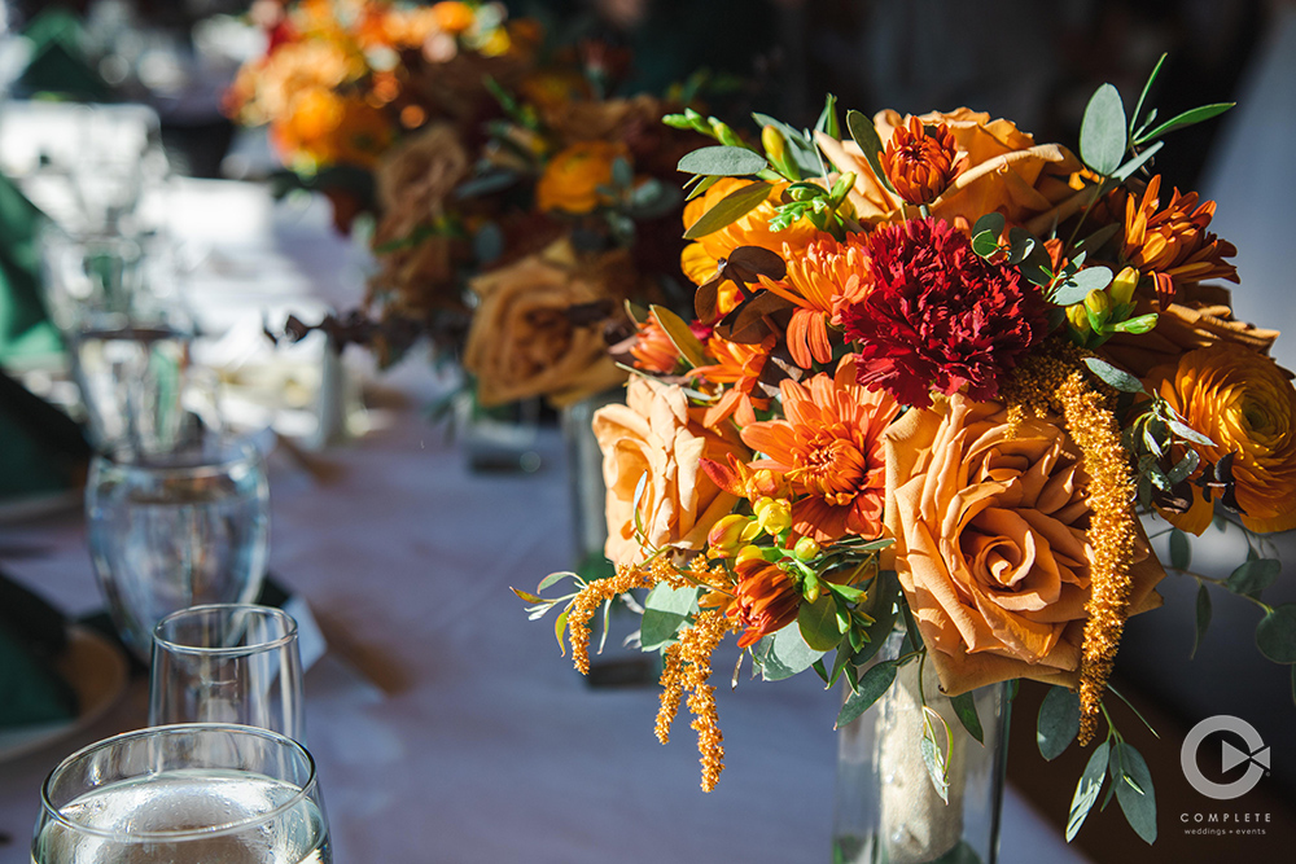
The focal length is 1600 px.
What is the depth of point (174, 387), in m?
1.015
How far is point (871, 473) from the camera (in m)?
0.538
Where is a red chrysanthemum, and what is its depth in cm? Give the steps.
Position in the image: (940, 315)
Endpoints: (844, 310), (1041, 336)
Size in pixels = sqrt((1041 - 844)^2 + (336 - 310)^2) = 199 px
Physical size: about 6.4 cm
Depth = focal length * physical size / size in pixels = 1600 * 6.4 / 199 = 51.5 cm
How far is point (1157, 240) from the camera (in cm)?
53.7
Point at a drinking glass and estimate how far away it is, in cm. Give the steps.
Position in the image: (176, 531)
Endpoints: (109, 609), (254, 448)
Size in pixels = sqrt((254 - 109)^2 + (609 - 448)^2) = 217 px
Physical size: about 10.3 cm
Depth = focal length * physical size / size in pixels = 1600 * 10.3 / 217 = 75.9 cm
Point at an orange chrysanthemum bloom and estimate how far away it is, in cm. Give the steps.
Position in the image: (830, 454)
Endpoints: (819, 375), (839, 538)
Size in pixels = sqrt((839 - 819)^2 + (538 - 375)^2) = 164 px
Physical size: about 5.6 cm
Depth = focal length * physical size / size in pixels = 1600 * 5.6 / 164 = 54.6 cm
